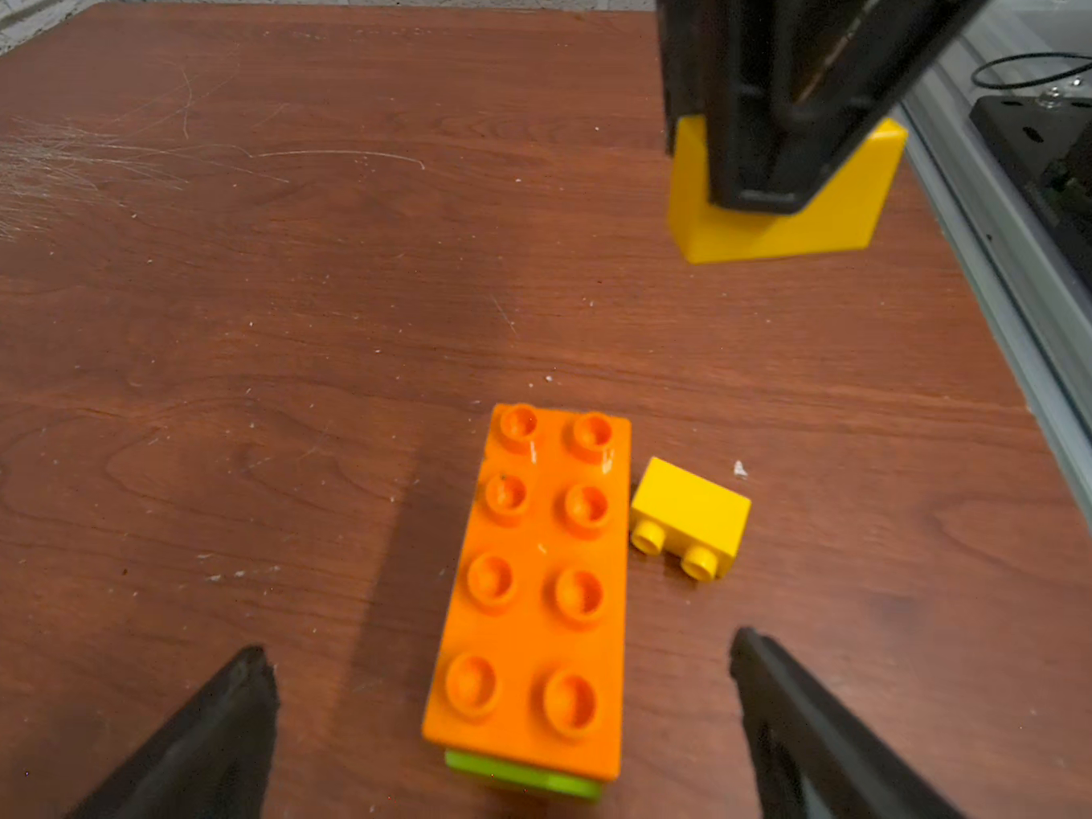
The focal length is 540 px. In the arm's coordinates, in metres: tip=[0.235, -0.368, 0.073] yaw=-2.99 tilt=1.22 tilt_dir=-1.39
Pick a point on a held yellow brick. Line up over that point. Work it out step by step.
Held yellow brick: pixel (855, 206)
Going straight down, the gripper lands at: (513, 665)
Offset right in the image ≈ 0.061 m
Offset up in the image ≈ 0.051 m
Image right, in the arm's axes = (cos(yaw), sin(yaw)) = (cos(-2.99), sin(-2.99)) = (-0.989, -0.151)
Image up, in the arm's axes = (-sin(yaw), cos(yaw)) = (0.151, -0.989)
Move = offset right × image right + offset up × image up = 0.061 × (-0.989, -0.151) + 0.051 × (0.151, -0.989) = (-0.053, -0.060) m
New position = tip + move = (0.235, -0.368) + (-0.053, -0.060) = (0.182, -0.428) m
Length of the move = √((-0.053)² + (-0.060)²) = 0.080 m
Lined up already (within 0.02 m)? 0.080 ≥ 0.02, so no
